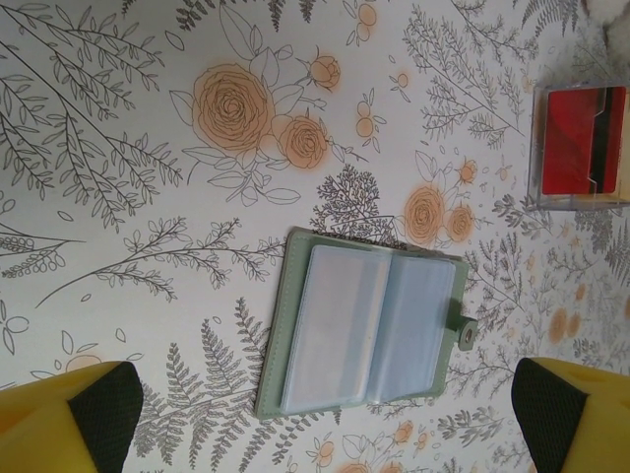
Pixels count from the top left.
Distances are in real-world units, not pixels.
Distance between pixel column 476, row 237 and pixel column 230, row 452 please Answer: about 229 mm
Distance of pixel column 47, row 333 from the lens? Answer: about 149 mm
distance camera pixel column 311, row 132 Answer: about 204 mm
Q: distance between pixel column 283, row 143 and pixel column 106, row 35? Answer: about 86 mm
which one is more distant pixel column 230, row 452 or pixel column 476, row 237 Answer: pixel column 476, row 237
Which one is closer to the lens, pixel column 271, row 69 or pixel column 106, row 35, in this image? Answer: pixel column 106, row 35
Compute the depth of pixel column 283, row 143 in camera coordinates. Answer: about 196 mm
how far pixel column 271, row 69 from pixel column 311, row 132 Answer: about 37 mm
